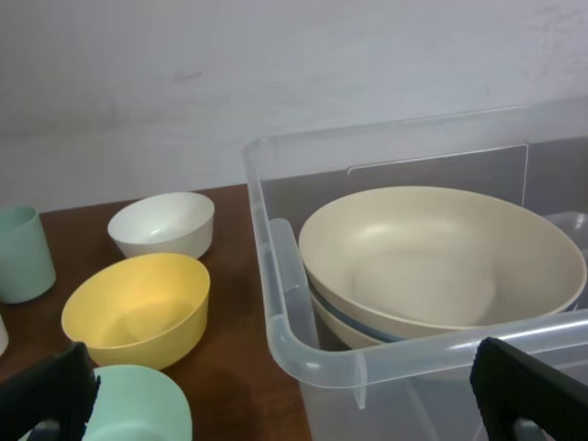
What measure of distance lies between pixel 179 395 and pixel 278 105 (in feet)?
1.462

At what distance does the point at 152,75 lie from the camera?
546 millimetres

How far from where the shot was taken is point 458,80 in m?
0.616

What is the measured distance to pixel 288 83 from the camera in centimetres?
58.0

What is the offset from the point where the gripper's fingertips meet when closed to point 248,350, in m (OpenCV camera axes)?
(-0.035, 0.073, 0.230)

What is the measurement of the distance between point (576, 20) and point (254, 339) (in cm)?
66.8

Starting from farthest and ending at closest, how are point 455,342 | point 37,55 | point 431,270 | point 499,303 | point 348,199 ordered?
point 37,55, point 348,199, point 431,270, point 499,303, point 455,342

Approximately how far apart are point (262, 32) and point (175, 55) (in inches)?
4.84

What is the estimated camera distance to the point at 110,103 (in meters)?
0.555

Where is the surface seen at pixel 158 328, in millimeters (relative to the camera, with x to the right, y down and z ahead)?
(-122, 98, 356)

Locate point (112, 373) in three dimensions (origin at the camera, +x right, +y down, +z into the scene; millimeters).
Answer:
(-121, 101, 260)

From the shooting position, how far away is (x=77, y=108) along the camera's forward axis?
55.0cm

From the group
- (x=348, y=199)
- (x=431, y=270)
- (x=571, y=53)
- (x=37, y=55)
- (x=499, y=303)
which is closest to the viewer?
(x=499, y=303)

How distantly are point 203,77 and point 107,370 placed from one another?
42.3 cm

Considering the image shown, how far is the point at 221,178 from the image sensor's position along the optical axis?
0.632 m

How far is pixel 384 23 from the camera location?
56.1cm

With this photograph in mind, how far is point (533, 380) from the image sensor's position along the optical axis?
7.4cm

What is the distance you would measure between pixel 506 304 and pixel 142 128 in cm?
51.0

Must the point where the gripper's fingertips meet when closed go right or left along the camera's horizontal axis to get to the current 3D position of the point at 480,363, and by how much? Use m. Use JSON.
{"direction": "right", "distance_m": 0.046}

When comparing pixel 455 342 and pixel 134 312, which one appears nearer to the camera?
pixel 455 342

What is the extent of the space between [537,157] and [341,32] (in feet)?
1.010

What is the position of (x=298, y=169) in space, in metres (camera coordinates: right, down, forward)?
(0.004, -0.049, 0.385)

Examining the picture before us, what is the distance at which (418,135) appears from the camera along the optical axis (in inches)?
15.22

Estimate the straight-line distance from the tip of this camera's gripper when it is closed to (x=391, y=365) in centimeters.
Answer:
7.8

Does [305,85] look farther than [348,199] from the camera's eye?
Yes

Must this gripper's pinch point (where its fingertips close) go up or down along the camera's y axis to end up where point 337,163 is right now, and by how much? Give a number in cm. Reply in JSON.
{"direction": "up", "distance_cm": 8.9}

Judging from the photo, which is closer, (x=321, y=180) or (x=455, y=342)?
(x=455, y=342)
